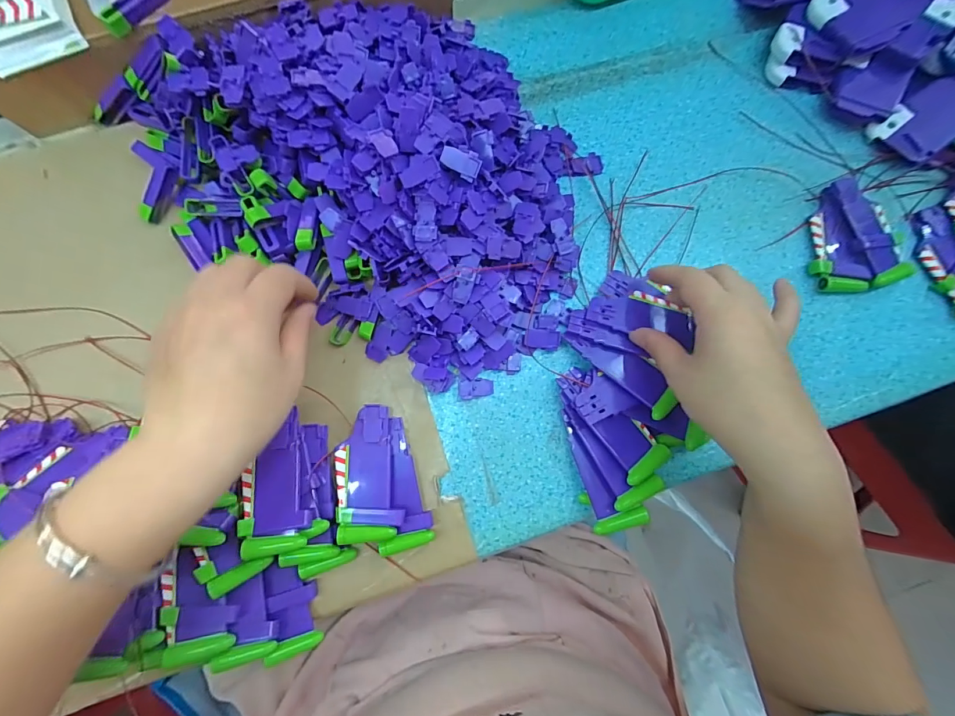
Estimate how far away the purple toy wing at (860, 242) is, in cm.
32.0
